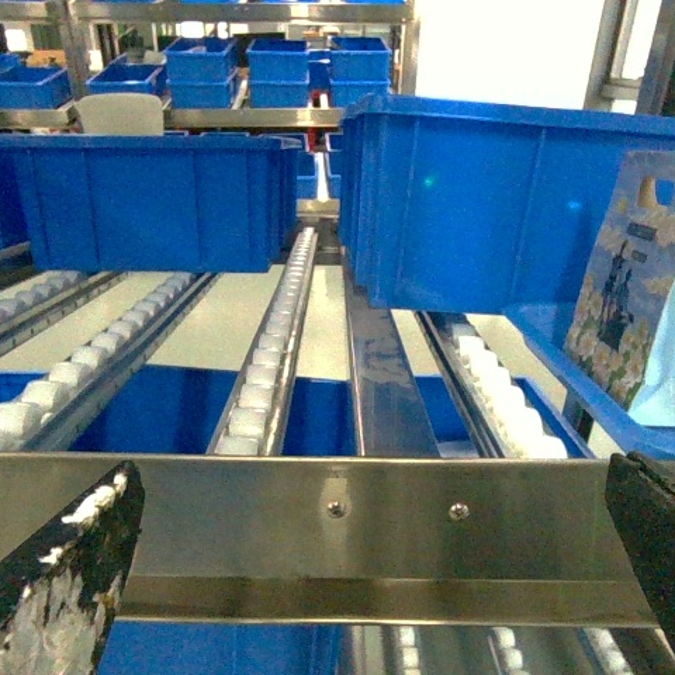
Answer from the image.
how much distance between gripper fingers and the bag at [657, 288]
27.8 cm in a straight line.
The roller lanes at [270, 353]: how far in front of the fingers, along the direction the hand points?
31.9 cm forward.
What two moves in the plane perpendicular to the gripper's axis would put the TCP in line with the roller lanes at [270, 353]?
To center the roller lanes at [270, 353] on the tool axis, the gripper moves 5.6 cm left and 16.8 cm down.
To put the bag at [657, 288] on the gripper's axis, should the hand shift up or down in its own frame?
In the tool frame, the vertical direction toward the bag at [657, 288] is down.
